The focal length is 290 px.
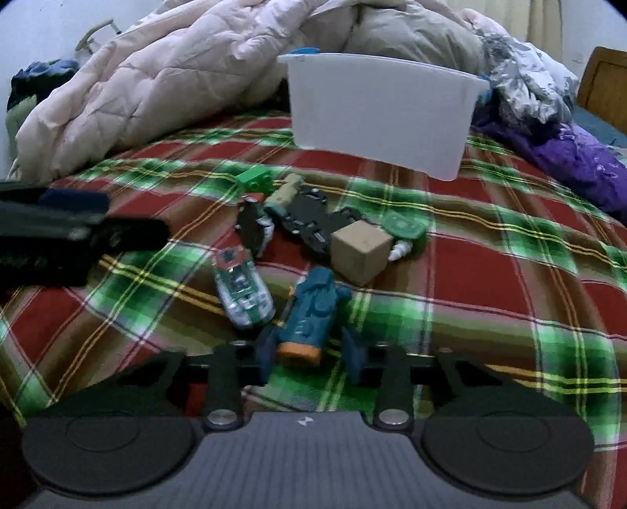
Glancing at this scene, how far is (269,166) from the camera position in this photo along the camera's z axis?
34.8 centimetres

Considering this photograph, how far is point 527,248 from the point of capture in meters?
0.217

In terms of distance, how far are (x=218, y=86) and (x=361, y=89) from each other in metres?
0.354

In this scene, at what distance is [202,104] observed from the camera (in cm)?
52.1

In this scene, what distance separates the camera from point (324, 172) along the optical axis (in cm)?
32.8

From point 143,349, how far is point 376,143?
342mm

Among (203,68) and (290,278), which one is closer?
(290,278)

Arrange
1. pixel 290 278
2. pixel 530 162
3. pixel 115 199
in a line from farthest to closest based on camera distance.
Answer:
pixel 530 162 > pixel 115 199 > pixel 290 278

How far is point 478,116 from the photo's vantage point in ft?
1.810

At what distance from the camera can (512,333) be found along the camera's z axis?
0.149m

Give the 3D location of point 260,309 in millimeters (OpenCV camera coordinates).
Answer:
(-28, 27, 161)

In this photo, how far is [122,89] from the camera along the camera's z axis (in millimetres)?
426

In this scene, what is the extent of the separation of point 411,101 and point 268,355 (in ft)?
1.045

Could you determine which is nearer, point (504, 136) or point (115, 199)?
point (115, 199)

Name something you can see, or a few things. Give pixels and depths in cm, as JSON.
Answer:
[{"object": "teal toy", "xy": [311, 317], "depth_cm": 13.7}]

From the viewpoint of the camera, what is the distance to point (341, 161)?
35.7 cm

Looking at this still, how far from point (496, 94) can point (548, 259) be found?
0.511m

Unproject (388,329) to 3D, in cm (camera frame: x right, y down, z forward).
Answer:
(4.5, 4.0, 16.3)
